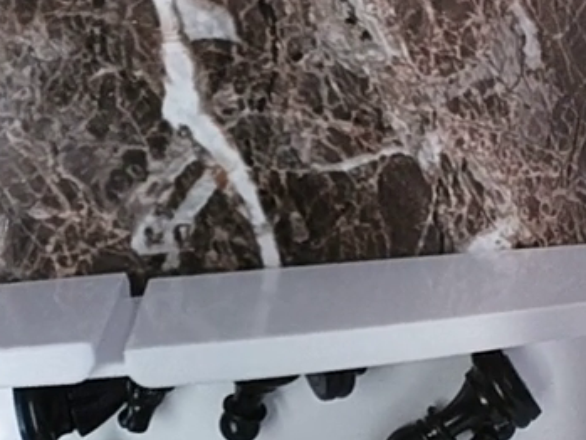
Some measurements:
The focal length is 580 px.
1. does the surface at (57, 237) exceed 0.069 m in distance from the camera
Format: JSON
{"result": true}
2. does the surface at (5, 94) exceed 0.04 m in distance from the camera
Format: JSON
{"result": true}
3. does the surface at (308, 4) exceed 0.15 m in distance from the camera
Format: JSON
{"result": false}
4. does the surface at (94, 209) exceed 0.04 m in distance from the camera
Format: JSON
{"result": true}
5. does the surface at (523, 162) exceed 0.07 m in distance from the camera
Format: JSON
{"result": true}
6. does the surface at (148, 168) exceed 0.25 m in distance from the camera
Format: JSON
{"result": false}
